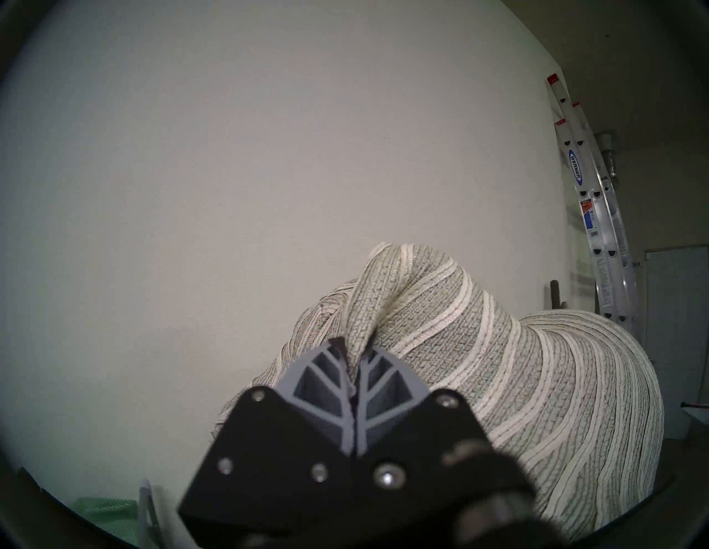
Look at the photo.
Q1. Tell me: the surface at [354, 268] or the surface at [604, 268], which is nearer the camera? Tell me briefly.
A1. It looks like the surface at [354, 268] is nearer.

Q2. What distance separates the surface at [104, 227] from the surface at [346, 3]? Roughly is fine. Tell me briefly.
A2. 832 mm or so.

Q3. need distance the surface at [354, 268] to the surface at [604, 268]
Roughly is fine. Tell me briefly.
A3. Straight line: 1297 mm.

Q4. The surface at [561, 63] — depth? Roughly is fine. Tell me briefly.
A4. Approximately 1612 mm.

